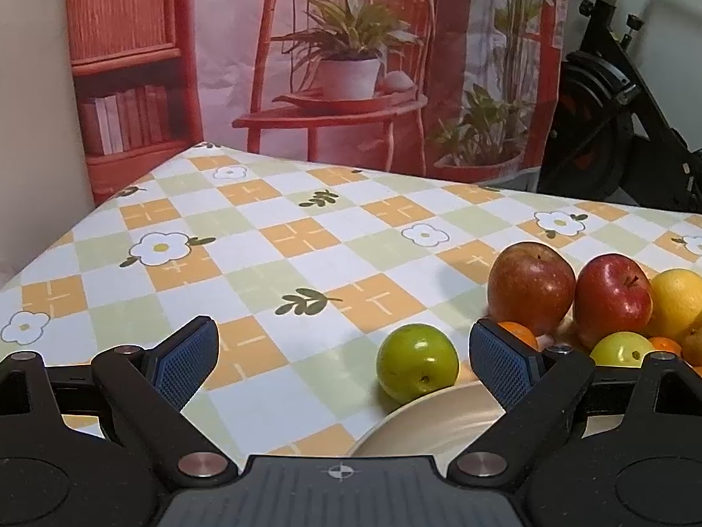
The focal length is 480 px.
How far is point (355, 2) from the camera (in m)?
0.85
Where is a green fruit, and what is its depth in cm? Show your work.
Pixel: (416, 360)
Endpoints: (377, 374), (452, 345)
Span in the image = sqrt((452 - 377)**2 + (374 - 345)**2) = 80 px
Actual span ~ 4.2 cm
Distance from the camera = focal length * actual span / span in the image = 480 * 4.2 / 80 = 25.2 cm
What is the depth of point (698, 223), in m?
0.46
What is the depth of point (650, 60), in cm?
127.2
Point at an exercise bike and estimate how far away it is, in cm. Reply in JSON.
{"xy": [596, 154], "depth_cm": 126.8}
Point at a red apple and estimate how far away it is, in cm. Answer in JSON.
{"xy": [613, 300], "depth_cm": 26.0}
